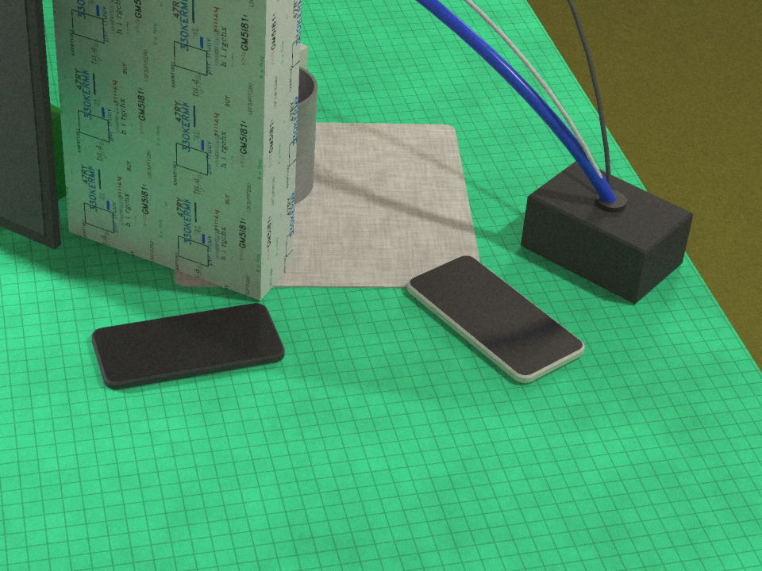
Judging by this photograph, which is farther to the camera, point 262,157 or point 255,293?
point 255,293

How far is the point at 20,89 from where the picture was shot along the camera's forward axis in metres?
1.19

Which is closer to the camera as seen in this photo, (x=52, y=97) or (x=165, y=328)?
(x=165, y=328)

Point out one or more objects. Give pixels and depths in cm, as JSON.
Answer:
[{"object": "phone", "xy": [186, 346], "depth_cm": 132.4}]

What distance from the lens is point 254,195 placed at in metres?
1.32

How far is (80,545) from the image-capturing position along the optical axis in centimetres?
116.0

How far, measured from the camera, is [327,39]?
68.62 inches

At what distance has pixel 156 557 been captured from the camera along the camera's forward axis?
115.5 cm

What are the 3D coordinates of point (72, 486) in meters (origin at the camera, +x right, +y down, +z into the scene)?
(-0.230, 0.150, 1.204)

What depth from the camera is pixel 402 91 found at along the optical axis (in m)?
1.67

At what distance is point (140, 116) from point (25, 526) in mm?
356

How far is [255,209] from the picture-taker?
132.8cm

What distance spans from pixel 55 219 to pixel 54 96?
395mm

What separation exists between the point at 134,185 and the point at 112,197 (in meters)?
0.03

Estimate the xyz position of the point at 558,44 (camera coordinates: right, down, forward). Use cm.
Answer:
(38.0, -51.8, 346.8)

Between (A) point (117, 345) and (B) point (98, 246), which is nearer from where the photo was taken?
(A) point (117, 345)

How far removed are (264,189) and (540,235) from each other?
274 mm

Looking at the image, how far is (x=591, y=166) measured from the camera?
1.40 meters
